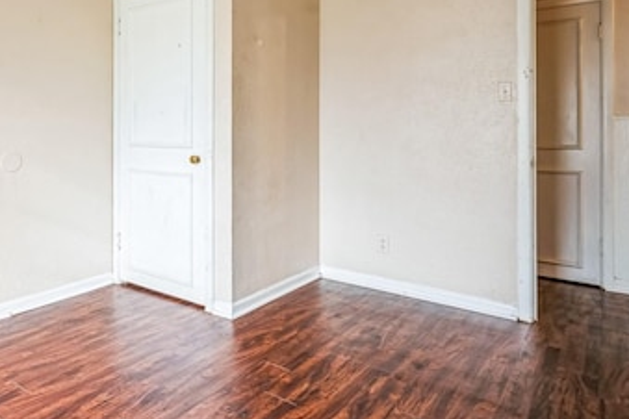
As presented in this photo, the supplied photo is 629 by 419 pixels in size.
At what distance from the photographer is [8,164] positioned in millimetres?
2585

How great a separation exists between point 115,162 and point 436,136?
2147 millimetres

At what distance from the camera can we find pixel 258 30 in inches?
115

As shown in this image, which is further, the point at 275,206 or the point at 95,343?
the point at 275,206

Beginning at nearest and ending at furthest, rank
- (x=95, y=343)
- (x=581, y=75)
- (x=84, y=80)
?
1. (x=95, y=343)
2. (x=84, y=80)
3. (x=581, y=75)

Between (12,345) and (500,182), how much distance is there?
2.84 m

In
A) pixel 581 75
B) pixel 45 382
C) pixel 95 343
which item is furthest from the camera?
pixel 581 75

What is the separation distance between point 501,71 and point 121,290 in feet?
9.07

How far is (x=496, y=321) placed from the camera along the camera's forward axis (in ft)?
10.4

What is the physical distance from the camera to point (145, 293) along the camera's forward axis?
323cm

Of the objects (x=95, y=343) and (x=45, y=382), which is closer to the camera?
(x=45, y=382)

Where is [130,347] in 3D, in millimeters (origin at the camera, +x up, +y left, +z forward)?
(-690, 940, 2477)

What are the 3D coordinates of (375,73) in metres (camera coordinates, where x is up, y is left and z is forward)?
(0.95, -0.40, 3.42)

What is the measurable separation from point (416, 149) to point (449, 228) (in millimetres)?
536

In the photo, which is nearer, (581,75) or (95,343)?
(95,343)

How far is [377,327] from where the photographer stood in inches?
117

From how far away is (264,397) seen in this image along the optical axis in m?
2.15

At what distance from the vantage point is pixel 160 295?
321cm

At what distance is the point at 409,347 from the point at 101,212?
208 centimetres

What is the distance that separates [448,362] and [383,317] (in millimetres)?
556

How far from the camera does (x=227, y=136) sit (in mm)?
2791

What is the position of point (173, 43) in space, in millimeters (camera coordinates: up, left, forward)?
(1049, 893, 2892)

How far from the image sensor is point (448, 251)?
336cm
